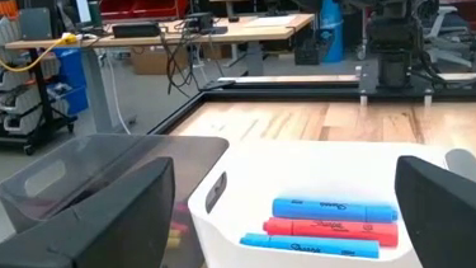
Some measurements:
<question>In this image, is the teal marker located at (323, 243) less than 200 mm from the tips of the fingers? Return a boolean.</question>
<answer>False</answer>
